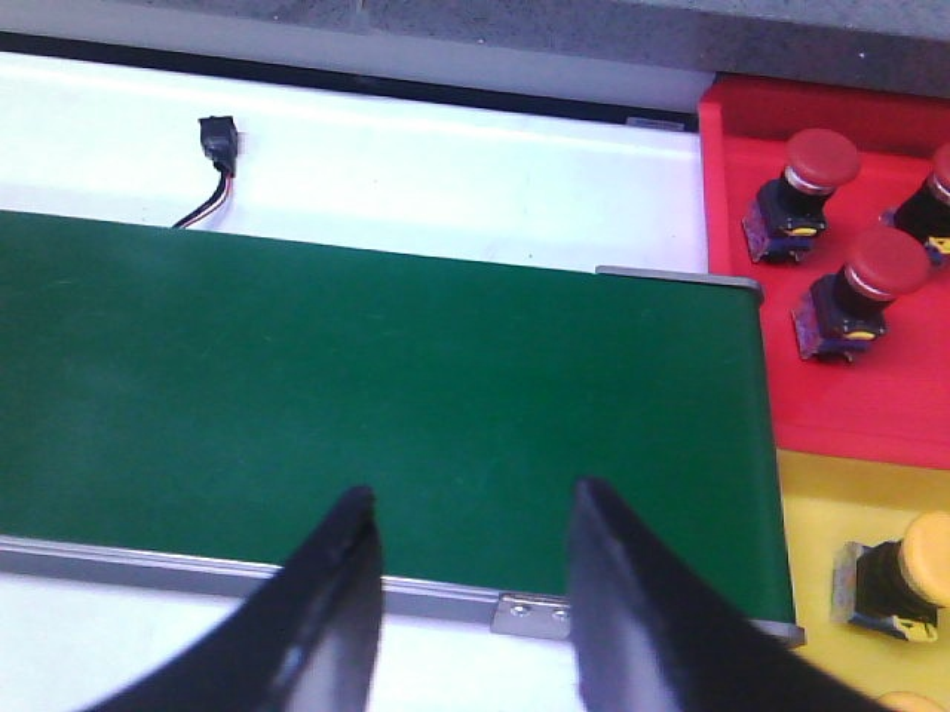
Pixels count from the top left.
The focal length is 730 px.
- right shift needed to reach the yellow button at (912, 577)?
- Yes
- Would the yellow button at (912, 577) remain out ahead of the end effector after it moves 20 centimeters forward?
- No
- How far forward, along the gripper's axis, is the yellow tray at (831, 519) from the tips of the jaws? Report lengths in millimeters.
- Estimated 207 millimeters.
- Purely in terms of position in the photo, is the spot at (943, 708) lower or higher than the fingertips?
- The spot at (943, 708) is lower in the photo.
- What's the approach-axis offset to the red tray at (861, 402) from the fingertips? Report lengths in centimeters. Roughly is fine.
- About 25 centimeters along the axis.
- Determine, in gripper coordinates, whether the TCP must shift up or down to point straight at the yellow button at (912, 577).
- The gripper should go down.
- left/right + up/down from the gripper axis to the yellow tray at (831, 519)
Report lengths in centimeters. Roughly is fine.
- Move the gripper 17 centimeters right and 14 centimeters down.
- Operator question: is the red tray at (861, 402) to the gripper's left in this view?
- No
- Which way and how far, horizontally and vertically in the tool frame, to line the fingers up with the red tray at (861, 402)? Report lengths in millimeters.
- In the gripper's frame, pointing the fingers straight at the red tray at (861, 402) calls for a shift of 201 millimeters right and 96 millimeters down.
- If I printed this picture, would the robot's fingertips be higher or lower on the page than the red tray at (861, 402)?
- In the picture, the robot's fingertips appear lower than the red tray at (861, 402).
